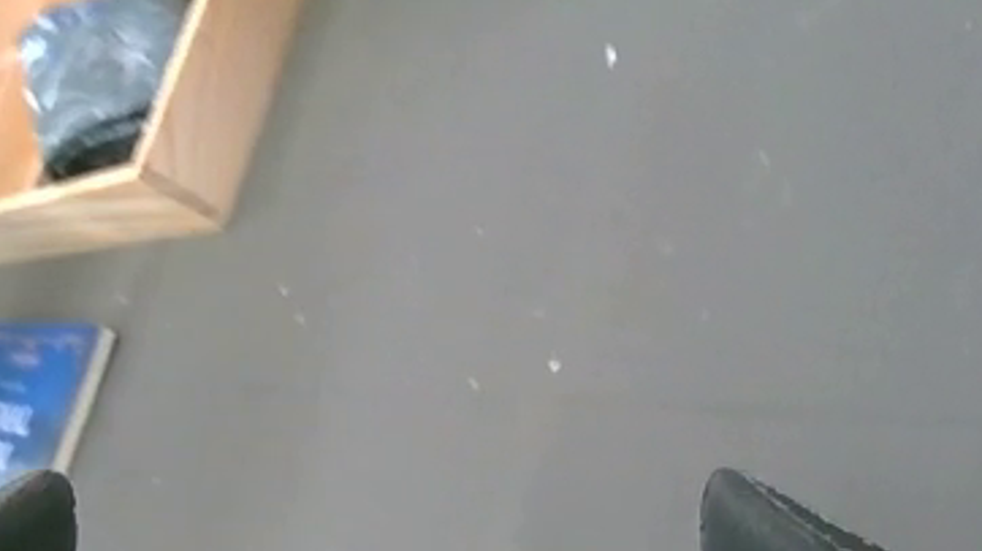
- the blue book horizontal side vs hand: left
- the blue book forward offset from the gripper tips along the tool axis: 0.25 m
